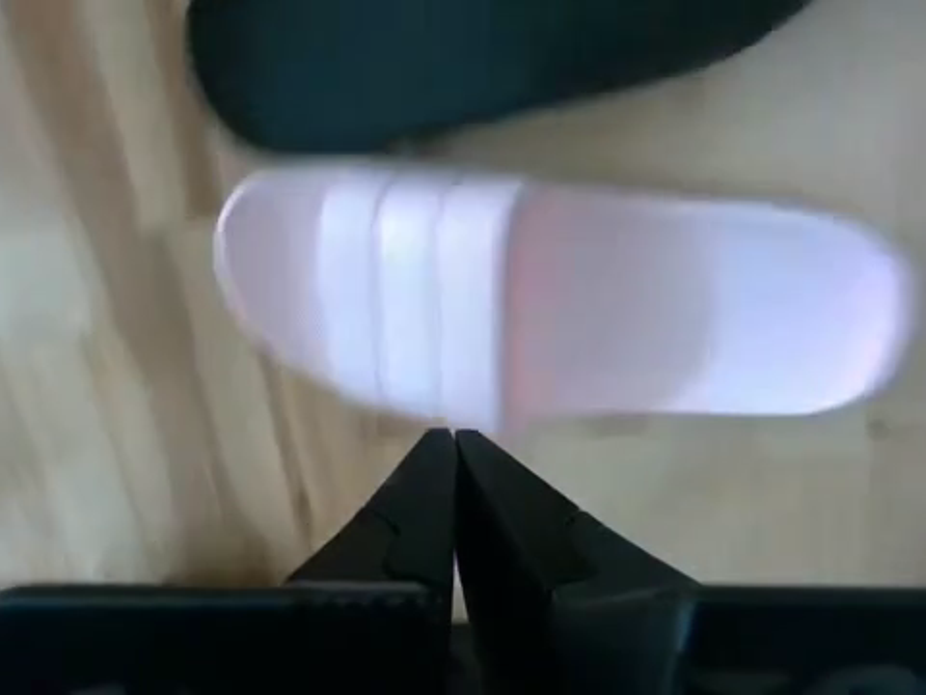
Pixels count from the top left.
<question>In image coordinates, must the pale pink slide at (x=498, y=302) move up or down to reach the black slide at (x=334, y=76)? Answer in JSON.</question>
<answer>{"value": "up"}</answer>
<question>To reach the pale pink slide at (x=498, y=302), which way would the black slide at (x=334, y=76) need to slide across the image, right or left? Answer in JSON.</question>
<answer>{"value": "right"}</answer>
<question>So if the arm pushes the gripper 40 cm forward, do the fingertips end up past the black slide at (x=334, y=76) or not? Answer in JSON.</question>
<answer>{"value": true}</answer>
